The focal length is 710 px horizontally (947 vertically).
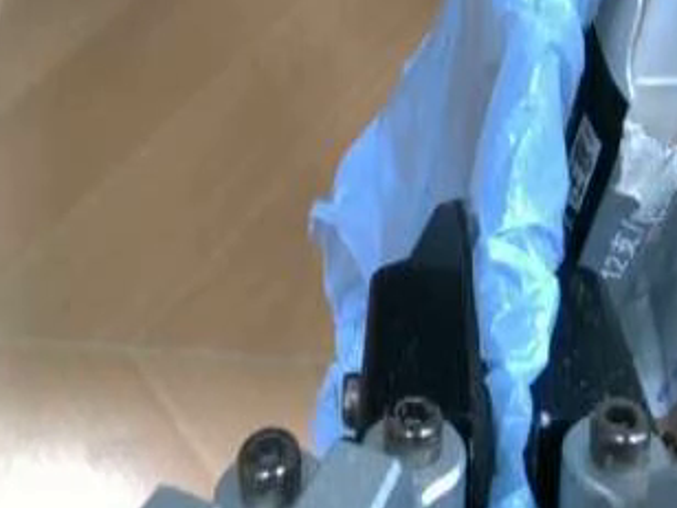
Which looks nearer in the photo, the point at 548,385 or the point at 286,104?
the point at 548,385

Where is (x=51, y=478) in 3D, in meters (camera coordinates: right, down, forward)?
(-0.319, 0.189, 0.843)

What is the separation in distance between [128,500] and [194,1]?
1.658ft

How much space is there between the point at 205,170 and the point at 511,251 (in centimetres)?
87.7

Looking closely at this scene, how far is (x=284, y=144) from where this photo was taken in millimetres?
980

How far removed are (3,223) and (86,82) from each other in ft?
0.556

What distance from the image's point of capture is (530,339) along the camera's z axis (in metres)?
0.098

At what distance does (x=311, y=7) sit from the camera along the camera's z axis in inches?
40.87

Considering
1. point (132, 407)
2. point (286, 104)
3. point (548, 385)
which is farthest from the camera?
point (286, 104)

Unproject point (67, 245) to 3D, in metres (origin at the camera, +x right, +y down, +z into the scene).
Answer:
(-0.326, -0.008, 0.910)

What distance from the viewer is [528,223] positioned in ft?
0.350

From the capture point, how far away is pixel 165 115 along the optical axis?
96.9 cm

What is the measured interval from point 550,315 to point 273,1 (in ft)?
3.216

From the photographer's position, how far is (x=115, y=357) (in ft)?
2.898

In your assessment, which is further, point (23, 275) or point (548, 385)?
point (23, 275)

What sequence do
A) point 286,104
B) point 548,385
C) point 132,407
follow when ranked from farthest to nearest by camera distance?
point 286,104 > point 132,407 > point 548,385

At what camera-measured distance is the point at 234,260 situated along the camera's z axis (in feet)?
3.053

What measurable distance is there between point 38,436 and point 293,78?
464 millimetres

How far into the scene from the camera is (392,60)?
1.020 meters

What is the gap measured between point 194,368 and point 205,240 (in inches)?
4.87

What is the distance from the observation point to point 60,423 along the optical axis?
859 millimetres

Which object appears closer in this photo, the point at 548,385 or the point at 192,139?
the point at 548,385

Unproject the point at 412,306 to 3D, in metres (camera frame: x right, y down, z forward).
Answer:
(0.011, 0.006, 0.106)
